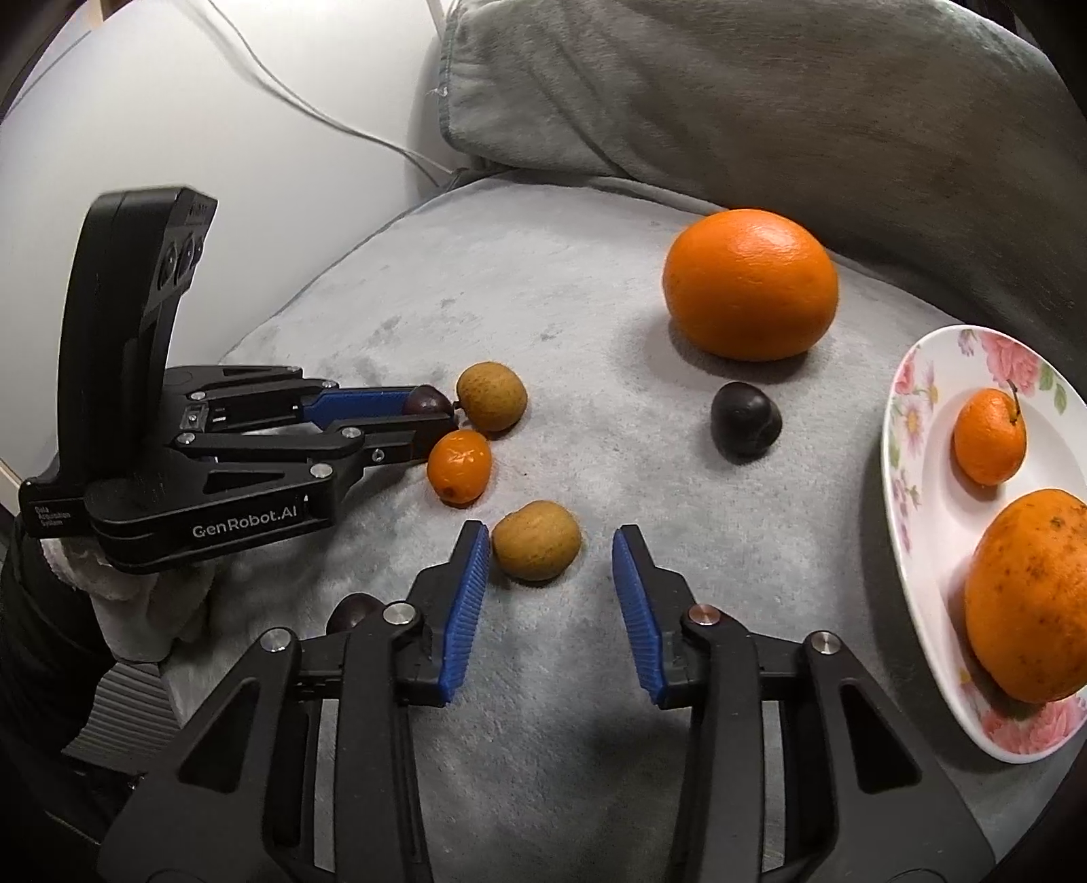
How wide does the hand have to open to take the small brown longan?

about 3 cm

How much distance lies between the floral plate at (903, 422) and the small brown longan at (536, 539), point to point?

about 13 cm

